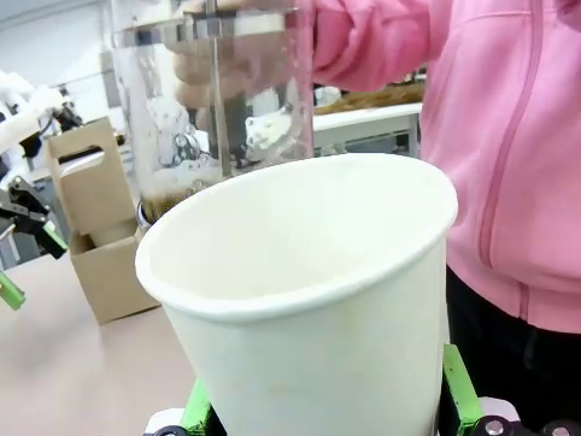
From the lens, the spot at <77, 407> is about 348 millimetres away.
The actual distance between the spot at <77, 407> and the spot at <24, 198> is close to 235 millimetres.
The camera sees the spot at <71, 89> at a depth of 5431 millimetres.
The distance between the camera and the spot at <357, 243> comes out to 130 millimetres.
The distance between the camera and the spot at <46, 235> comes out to 437 millimetres.
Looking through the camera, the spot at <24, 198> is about 428 millimetres away.
